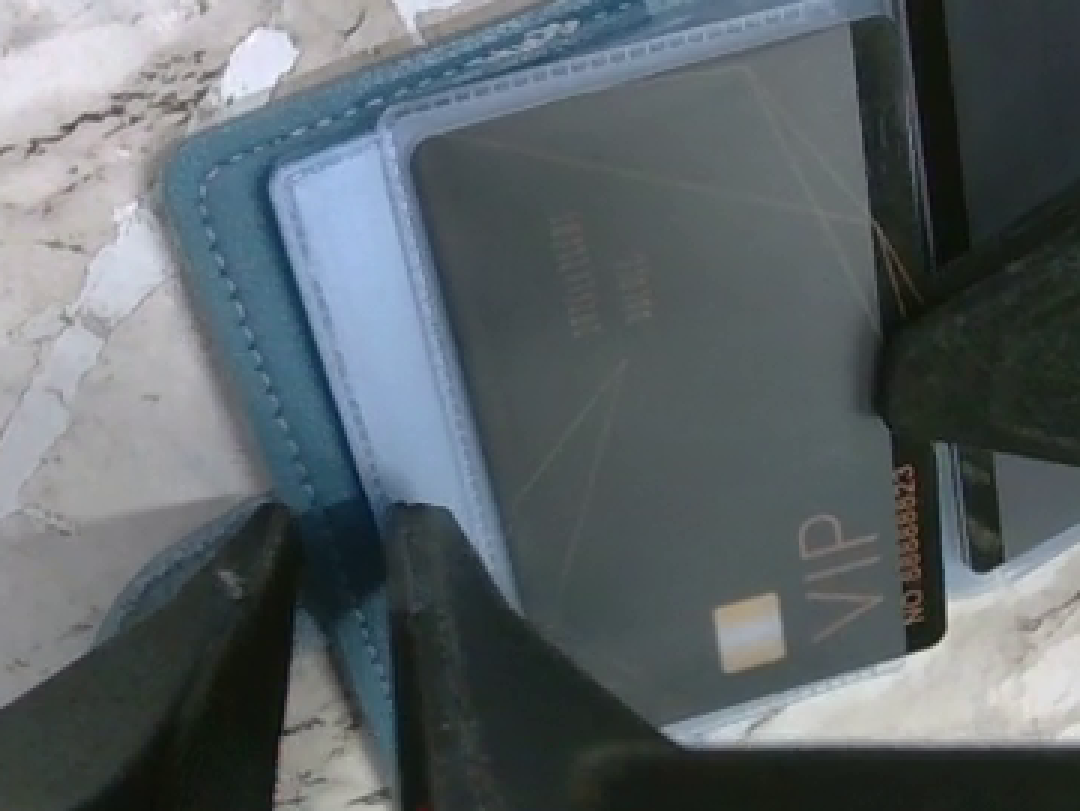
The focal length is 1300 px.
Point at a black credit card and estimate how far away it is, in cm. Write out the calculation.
Pixel: (668, 216)
Edge pixels: (480, 444), (877, 343)
Span in the image = sqrt((877 - 480)^2 + (444 - 343)^2) = 410 px
Physical span ≈ 5.0 cm
Distance from the camera = focal length * physical span / span in the image = 1300 * 5.0 / 410 = 15.9 cm
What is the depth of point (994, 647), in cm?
20.6
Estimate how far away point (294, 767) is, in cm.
16.5
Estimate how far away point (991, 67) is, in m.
0.156
